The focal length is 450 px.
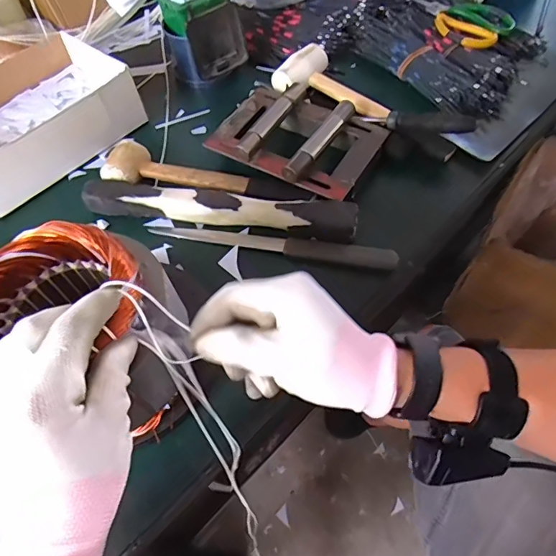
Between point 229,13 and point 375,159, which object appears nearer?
point 375,159

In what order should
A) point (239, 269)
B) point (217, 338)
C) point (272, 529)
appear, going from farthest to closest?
point (272, 529), point (239, 269), point (217, 338)

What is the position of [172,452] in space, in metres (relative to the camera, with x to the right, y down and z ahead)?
(-0.091, 0.150, 0.392)

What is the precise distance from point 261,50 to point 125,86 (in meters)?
0.229

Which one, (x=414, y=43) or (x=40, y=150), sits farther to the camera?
(x=414, y=43)

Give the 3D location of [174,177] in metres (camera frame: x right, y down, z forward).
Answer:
(-0.125, -0.122, 0.550)

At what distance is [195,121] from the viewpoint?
2.123ft

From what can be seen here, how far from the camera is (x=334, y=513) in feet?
3.450

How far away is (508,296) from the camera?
0.895 metres

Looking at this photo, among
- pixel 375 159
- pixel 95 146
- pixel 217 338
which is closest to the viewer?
pixel 217 338

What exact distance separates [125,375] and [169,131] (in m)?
0.449

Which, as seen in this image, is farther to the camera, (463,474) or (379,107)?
(379,107)

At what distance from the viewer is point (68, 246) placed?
34.3cm

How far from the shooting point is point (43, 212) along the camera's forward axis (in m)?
0.576

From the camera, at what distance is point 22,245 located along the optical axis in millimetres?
336

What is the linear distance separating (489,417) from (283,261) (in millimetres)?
258

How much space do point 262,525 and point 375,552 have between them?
25.3 cm

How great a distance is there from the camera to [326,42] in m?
0.689

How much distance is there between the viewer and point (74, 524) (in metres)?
0.230

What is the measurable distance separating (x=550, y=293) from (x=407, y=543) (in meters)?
0.624

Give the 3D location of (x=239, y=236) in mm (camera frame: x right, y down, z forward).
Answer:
(-43, -47, 513)

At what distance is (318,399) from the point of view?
0.288 m

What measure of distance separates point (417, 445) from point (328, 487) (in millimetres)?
874
